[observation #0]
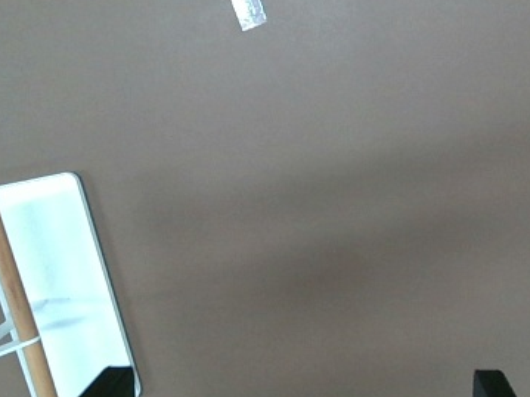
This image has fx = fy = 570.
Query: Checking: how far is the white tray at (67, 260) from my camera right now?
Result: 58.4 centimeters
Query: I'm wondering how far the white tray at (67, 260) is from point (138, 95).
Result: 17.6 centimeters
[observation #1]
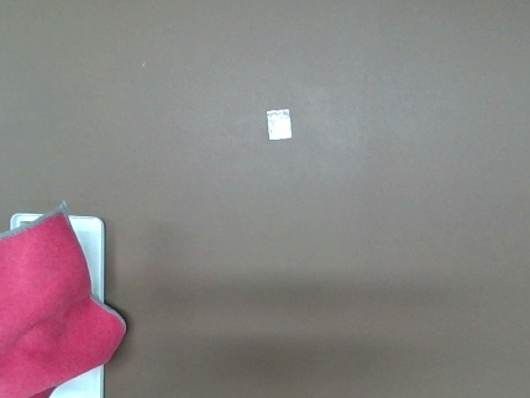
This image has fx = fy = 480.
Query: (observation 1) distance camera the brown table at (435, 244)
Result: 50.4 centimeters
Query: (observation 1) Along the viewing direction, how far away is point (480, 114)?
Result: 49.6 centimeters
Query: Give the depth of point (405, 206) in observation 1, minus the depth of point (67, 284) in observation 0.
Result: -8.4 centimeters
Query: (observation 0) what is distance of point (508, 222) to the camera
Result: 52.3 centimeters
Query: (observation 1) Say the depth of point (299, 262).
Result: 51.8 centimeters
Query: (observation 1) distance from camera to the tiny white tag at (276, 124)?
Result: 51.6 centimeters
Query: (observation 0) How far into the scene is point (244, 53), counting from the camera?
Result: 51.7 centimeters
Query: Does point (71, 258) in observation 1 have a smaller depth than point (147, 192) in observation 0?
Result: yes
